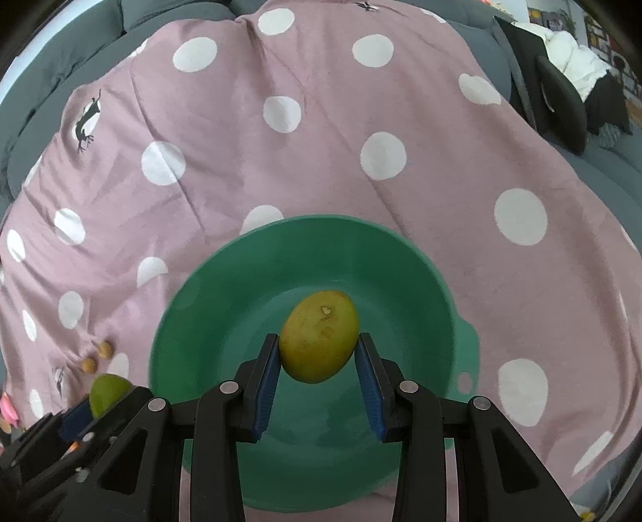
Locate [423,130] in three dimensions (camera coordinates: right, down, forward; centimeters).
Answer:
(13.4, -17.3, 27.8)

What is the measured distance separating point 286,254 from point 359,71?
0.30 meters

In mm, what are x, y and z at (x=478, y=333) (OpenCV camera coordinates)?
(152, 67, 198)

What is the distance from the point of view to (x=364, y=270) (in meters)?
0.21

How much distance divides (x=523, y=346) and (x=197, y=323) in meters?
0.30

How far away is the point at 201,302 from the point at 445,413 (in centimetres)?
19.9

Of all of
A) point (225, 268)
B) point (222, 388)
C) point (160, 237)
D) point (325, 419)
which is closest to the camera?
point (222, 388)

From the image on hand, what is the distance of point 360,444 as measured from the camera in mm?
140

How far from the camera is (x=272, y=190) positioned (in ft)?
1.20

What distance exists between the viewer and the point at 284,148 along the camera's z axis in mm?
362

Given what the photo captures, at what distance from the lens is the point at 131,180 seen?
0.27 m

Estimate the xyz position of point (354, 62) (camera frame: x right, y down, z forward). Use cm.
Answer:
(5.2, -30.6, 29.3)

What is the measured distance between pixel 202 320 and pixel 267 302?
6.9cm

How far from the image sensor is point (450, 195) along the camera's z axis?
265mm

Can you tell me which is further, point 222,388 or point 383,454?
point 383,454

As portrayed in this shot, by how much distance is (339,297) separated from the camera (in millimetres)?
112

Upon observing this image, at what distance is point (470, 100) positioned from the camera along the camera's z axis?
9.46 inches

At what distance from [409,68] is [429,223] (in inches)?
9.40

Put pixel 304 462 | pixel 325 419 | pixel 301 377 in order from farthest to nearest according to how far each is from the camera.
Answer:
pixel 325 419
pixel 304 462
pixel 301 377

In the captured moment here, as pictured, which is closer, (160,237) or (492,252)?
(492,252)

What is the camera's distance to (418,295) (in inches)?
6.55

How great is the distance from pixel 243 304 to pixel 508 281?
0.27m
